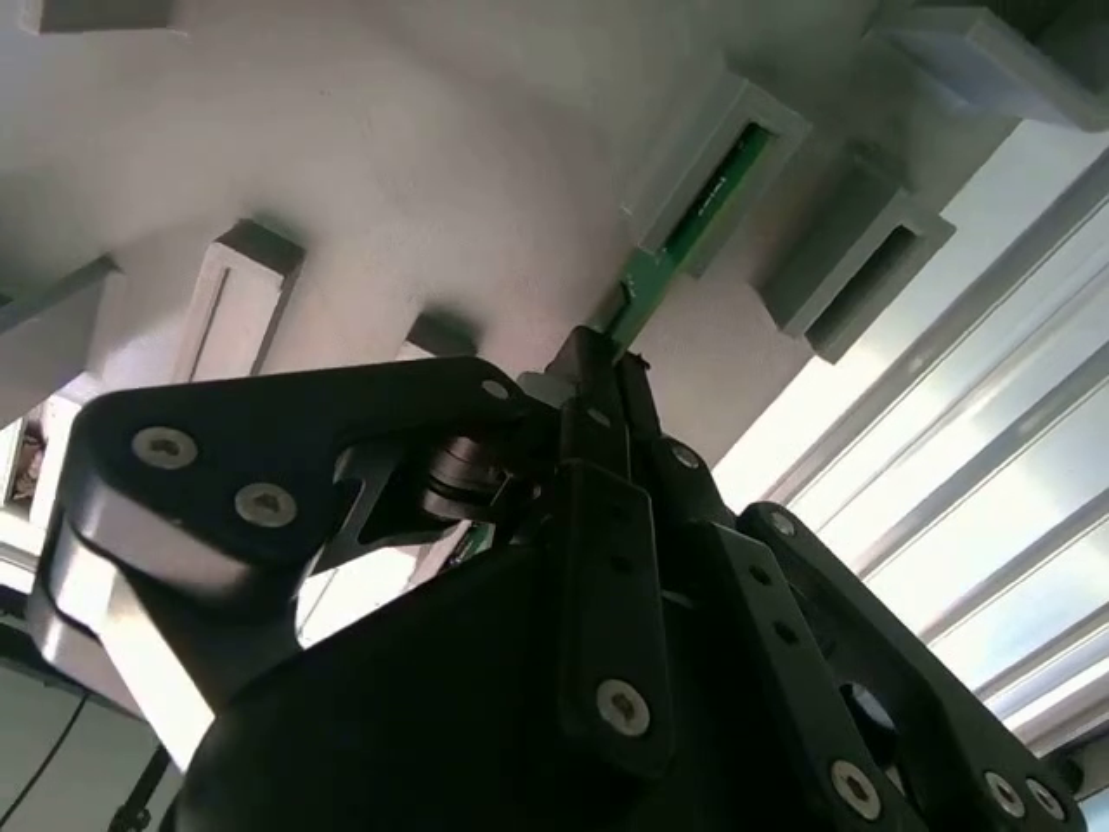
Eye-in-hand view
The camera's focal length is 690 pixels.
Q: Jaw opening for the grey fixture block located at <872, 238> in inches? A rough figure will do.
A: ~1 inch
